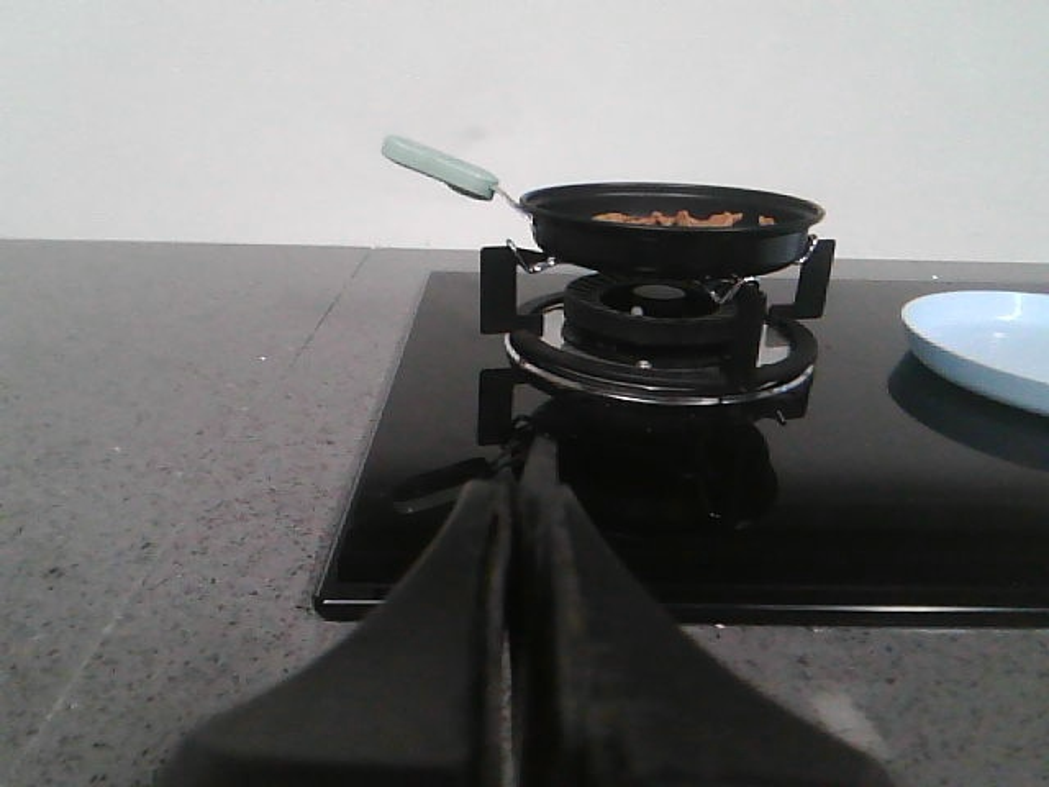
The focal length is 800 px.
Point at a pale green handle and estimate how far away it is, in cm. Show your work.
Position in the image: (464, 176)
Edges: (384, 144), (494, 189)
Size in the image = sqrt((494 - 384)**2 + (189 - 144)**2) = 119 px
True size ~ 6.2 cm
Depth = focal length * true size / size in the image = 800 * 6.2 / 119 = 41.7 cm
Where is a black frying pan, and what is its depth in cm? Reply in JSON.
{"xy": [748, 246], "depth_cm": 38.4}
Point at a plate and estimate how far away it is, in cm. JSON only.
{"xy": [977, 336], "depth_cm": 48.5}
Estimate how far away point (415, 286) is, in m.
0.613
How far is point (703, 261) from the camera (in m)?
0.383
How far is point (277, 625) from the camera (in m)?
0.246
